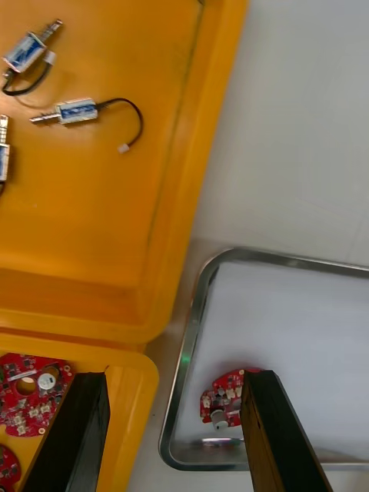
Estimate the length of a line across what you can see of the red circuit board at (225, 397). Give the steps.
Physical size ≈ 6.5 cm
Edge pixels: (214, 427), (236, 370)
Size in the image = √((236 - 214)² + (427 - 370)²) = 61 px
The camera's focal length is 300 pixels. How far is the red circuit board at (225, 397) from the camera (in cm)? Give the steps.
Depth = focal length · physical size / size in the image = 300 · 6.5 / 61 = 32.0 cm
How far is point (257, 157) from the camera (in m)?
0.290
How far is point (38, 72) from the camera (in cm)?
24.1
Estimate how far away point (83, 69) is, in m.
0.247
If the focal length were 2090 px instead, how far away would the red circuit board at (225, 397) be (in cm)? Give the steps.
Depth = focal length · physical size / size in the image = 2090 · 6.5 / 61 = 222.7 cm
